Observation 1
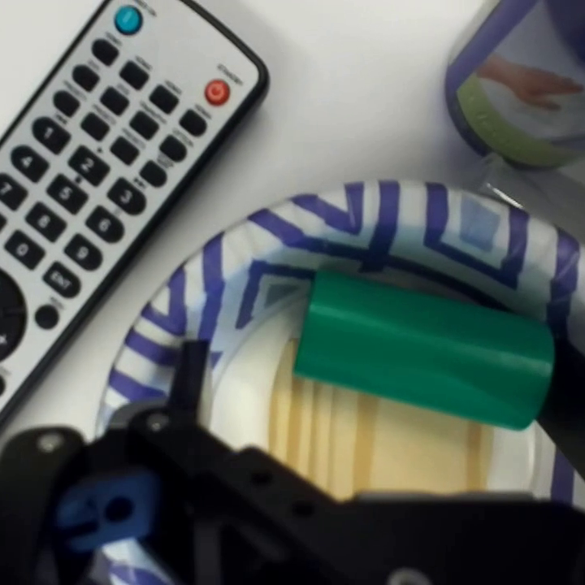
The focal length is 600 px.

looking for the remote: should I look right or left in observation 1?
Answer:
left
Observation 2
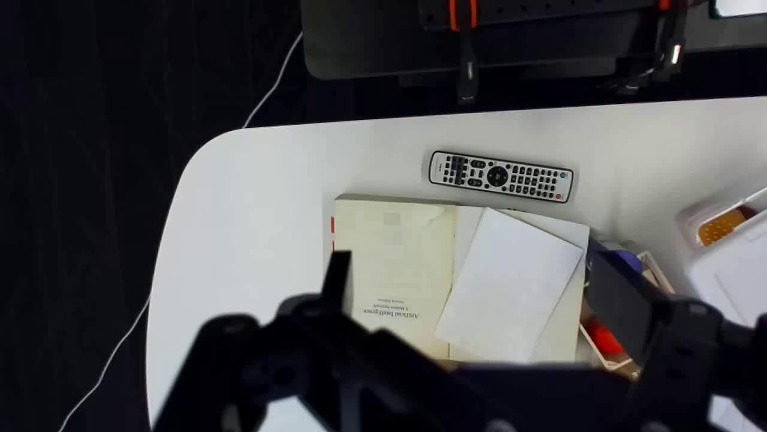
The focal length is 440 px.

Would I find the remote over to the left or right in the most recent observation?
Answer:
right
